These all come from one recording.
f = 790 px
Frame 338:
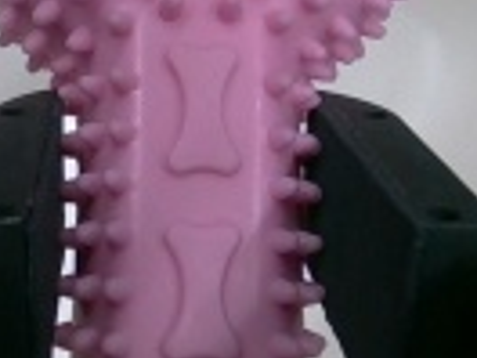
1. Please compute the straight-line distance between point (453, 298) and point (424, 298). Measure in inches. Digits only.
0.1
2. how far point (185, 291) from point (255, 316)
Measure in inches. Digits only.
0.3
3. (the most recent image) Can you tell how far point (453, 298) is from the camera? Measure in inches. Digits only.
3.1
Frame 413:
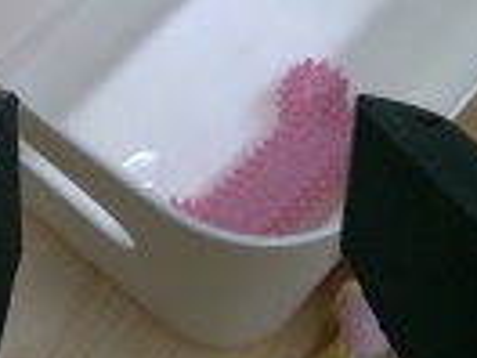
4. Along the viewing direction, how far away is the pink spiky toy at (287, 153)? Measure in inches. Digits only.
12.5
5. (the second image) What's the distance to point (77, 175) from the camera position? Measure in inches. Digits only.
7.9
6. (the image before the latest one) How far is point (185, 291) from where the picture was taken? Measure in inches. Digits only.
3.1
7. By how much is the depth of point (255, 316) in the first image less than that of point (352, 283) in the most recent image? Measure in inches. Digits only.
9.6
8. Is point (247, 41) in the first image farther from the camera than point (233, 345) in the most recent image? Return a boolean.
false
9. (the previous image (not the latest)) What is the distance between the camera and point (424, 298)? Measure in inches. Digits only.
3.0
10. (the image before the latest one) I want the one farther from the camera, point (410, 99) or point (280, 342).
point (410, 99)
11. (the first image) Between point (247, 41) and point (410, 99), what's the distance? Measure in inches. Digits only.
8.5
